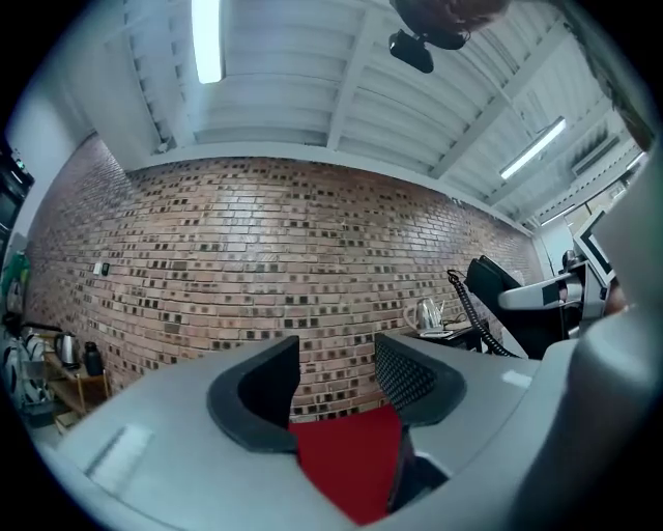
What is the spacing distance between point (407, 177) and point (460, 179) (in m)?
1.240

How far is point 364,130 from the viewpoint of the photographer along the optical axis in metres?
1.285

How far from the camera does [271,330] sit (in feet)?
2.371

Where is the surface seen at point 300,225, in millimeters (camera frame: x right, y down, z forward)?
(-203, -244, 955)

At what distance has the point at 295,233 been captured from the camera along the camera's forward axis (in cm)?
92.9

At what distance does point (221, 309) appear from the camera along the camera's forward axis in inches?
27.03

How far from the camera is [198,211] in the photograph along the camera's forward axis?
0.809 metres

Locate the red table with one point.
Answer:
[352, 467]

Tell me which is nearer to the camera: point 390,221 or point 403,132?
point 390,221

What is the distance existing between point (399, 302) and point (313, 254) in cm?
62.3

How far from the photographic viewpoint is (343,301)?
0.865 metres

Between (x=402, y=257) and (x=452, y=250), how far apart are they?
659 millimetres

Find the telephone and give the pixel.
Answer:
(494, 279)

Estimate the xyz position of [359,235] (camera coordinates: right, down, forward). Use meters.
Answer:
(0.181, -0.193, 1.040)

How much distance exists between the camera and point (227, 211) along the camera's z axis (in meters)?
0.863

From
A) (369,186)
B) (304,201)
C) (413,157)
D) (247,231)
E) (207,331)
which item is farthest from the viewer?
(413,157)

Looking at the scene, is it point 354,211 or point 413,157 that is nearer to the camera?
point 354,211

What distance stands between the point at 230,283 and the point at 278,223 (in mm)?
448

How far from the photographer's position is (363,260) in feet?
3.224
